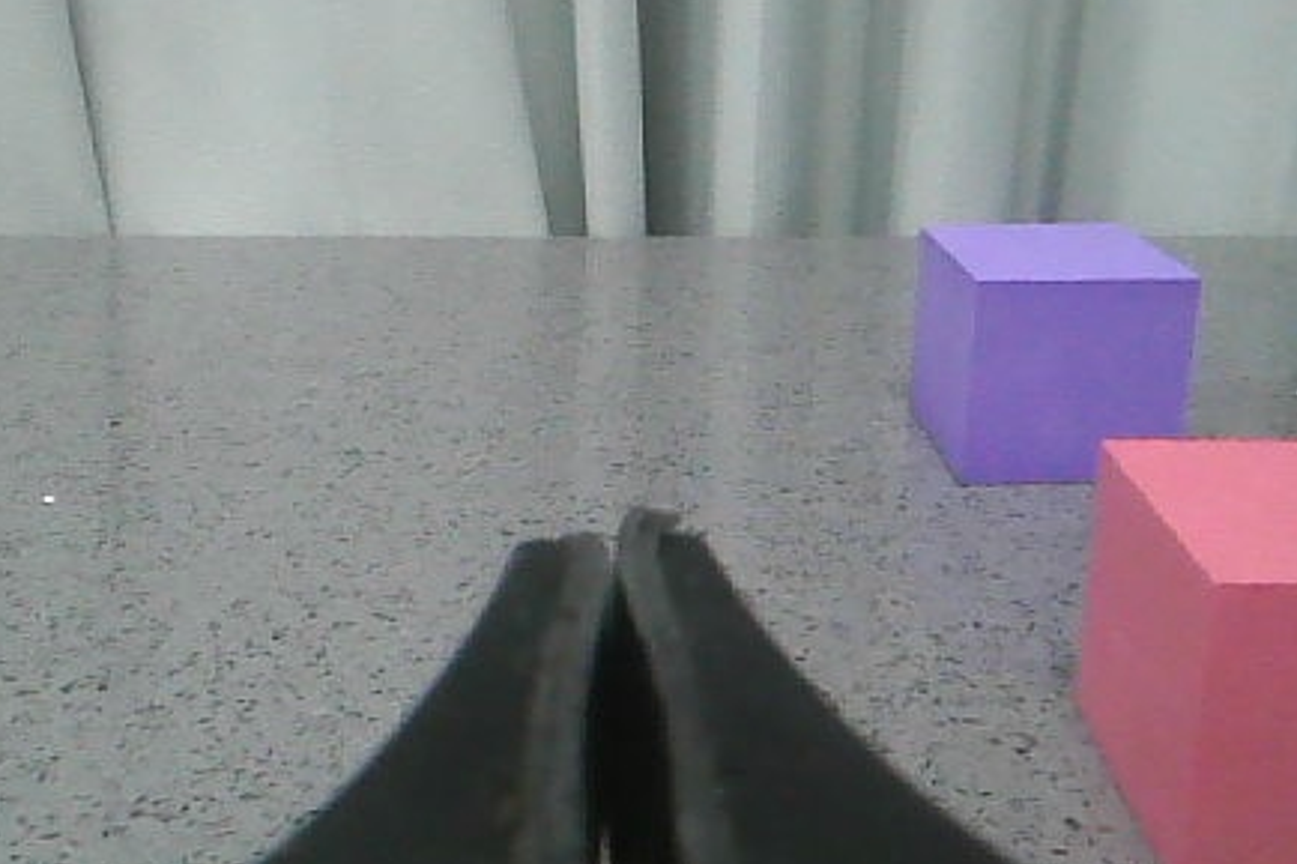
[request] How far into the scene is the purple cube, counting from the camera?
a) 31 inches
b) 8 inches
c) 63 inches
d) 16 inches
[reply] d) 16 inches
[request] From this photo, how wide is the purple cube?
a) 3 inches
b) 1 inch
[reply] a) 3 inches
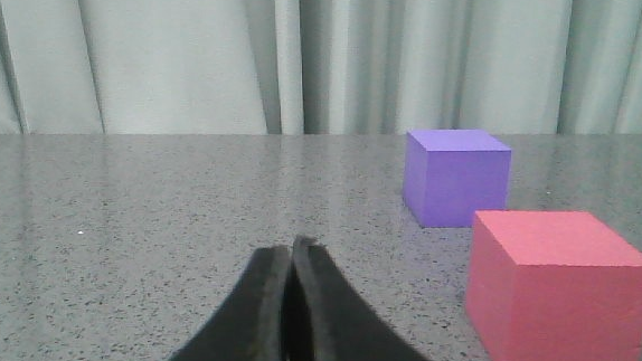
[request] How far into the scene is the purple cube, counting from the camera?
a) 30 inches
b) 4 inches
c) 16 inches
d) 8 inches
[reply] c) 16 inches
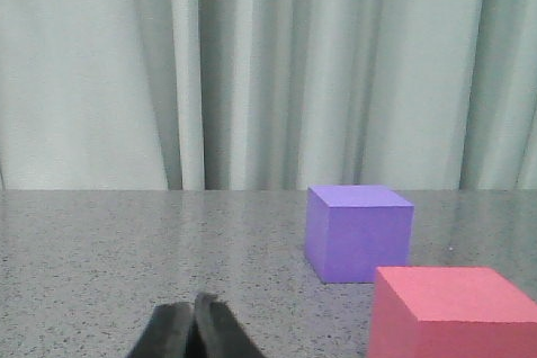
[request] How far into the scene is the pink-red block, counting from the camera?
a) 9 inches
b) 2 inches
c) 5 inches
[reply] a) 9 inches
